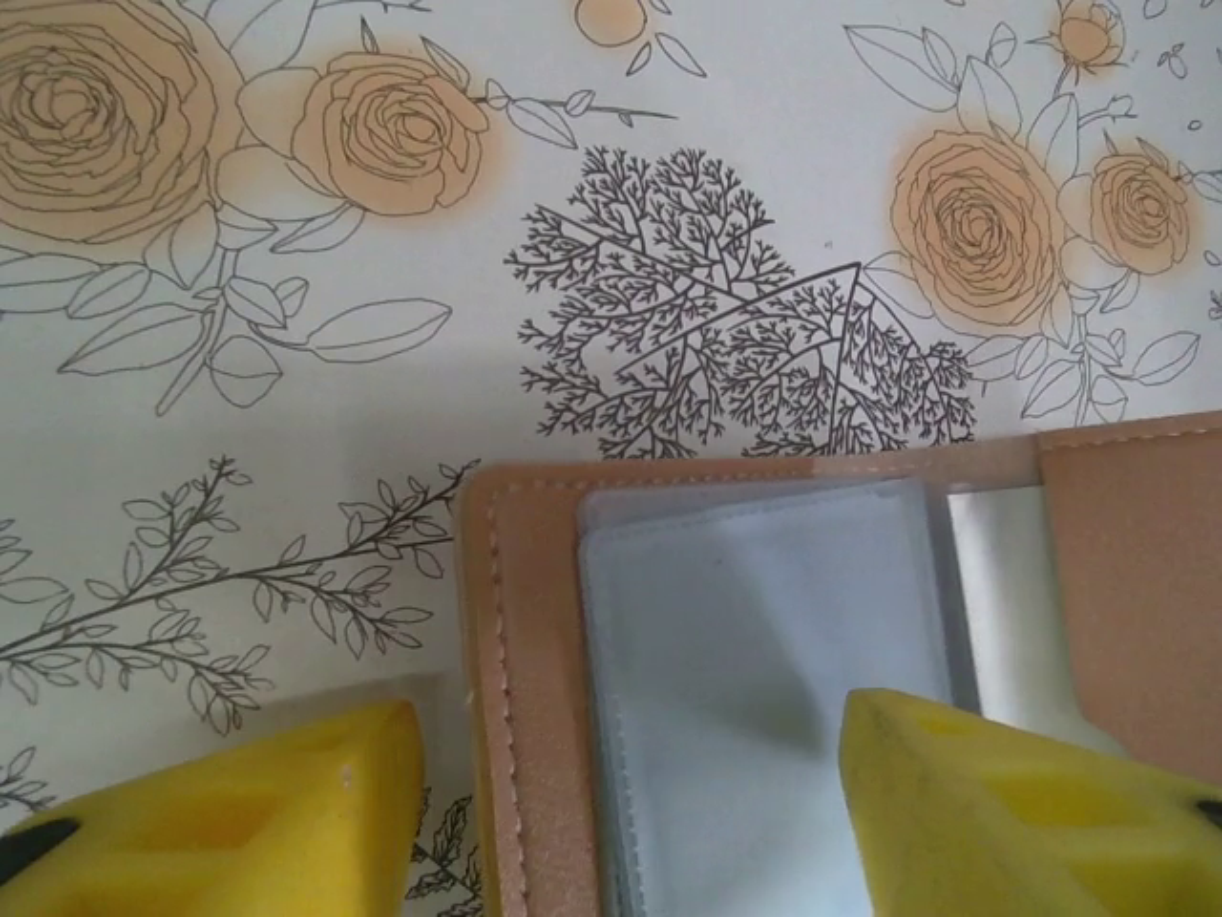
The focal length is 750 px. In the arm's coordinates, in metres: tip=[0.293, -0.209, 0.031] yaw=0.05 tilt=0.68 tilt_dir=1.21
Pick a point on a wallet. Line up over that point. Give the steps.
Wallet: at (1131, 488)
Going straight down, the gripper lands at: (624, 727)
Offset right in the picture ≈ 0.080 m
Offset up in the picture ≈ 0.032 m
Picture right, in the arm's axes = (cos(yaw), sin(yaw)) = (cos(0.05), sin(0.05)) = (0.999, 0.050)
Picture up, in the arm's axes = (-sin(yaw), cos(yaw)) = (-0.050, 0.999)
Move = offset right * picture right + offset up * picture up = 0.080 * (0.999, 0.050) + 0.032 * (-0.050, 0.999) = (0.078, 0.036) m
New position = tip + move = (0.293, -0.209) + (0.078, 0.036) = (0.371, -0.173) m
Distance to move = sqrt(0.078^2 + 0.036^2) = 0.086 m
Lined up already (within 0.02 m)? 0.086 >= 0.02, so no
